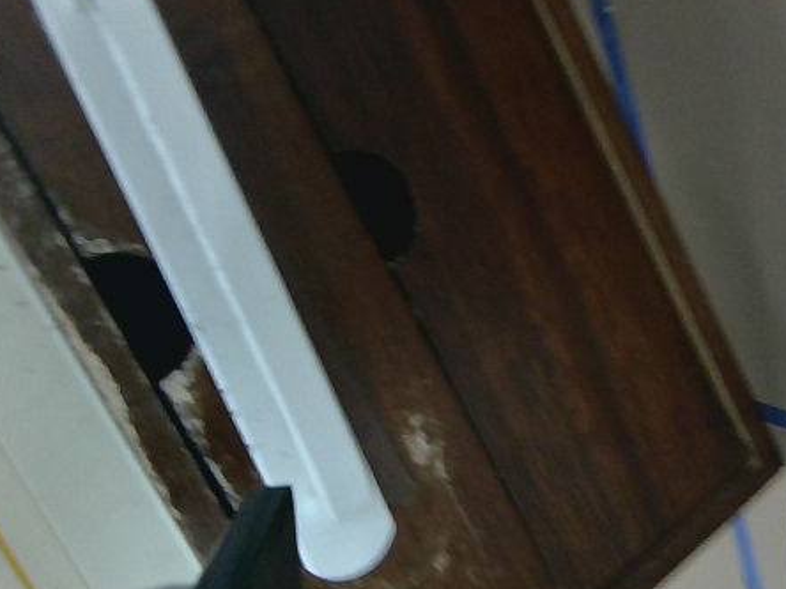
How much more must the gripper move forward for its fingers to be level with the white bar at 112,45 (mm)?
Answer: 74 mm
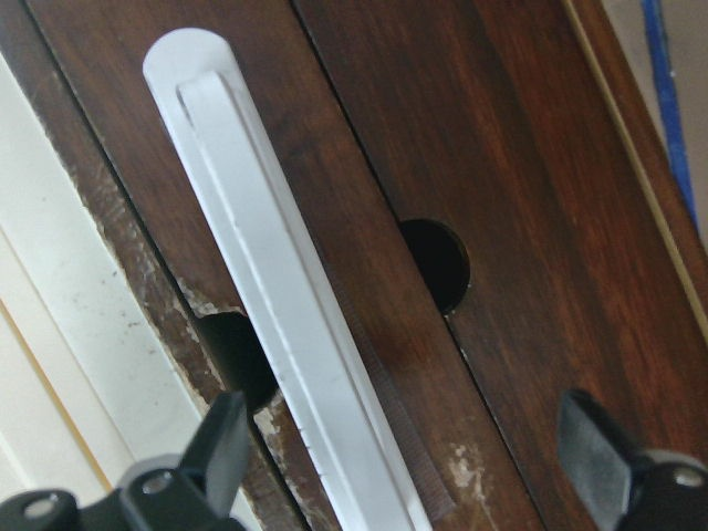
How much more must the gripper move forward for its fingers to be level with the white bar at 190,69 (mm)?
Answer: 23 mm
